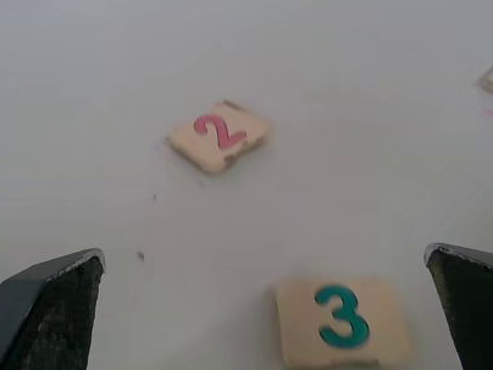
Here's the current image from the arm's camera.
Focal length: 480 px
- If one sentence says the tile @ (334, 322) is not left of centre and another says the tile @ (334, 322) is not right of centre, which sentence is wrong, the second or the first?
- the second
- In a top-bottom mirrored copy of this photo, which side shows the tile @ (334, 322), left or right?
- right
